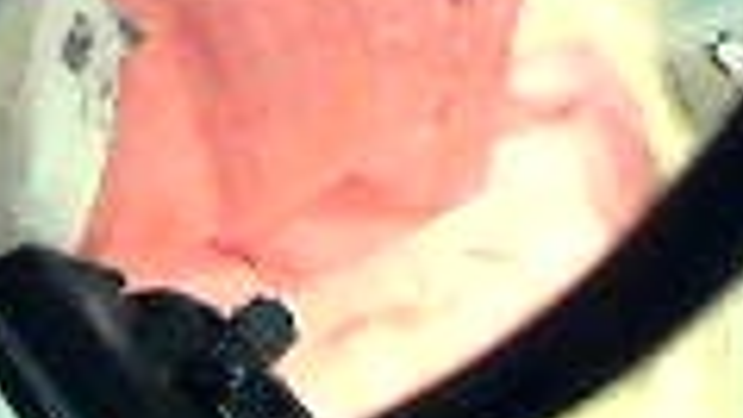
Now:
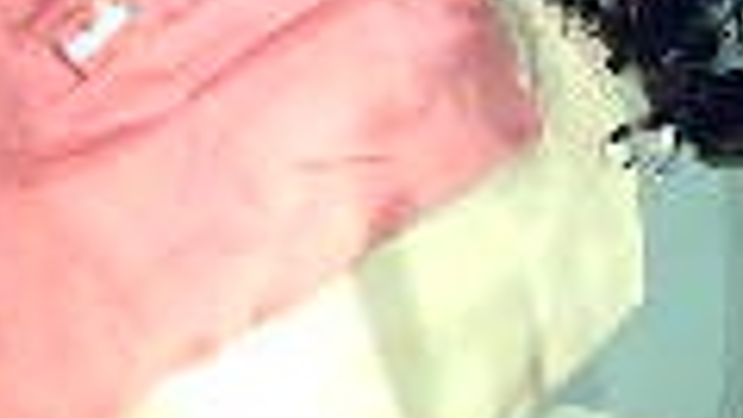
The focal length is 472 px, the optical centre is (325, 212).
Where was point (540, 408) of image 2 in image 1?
out of view
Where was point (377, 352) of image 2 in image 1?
out of view
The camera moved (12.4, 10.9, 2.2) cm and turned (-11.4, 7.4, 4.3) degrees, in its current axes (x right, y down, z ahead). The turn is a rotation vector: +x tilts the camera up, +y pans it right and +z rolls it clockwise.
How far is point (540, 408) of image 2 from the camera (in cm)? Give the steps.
Match in image 1: out of view, so can't triangulate
Depth ≈ 47.0 cm
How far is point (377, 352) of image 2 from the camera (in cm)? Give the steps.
Match in image 1: out of view, so can't triangulate
Depth ≈ 33.8 cm
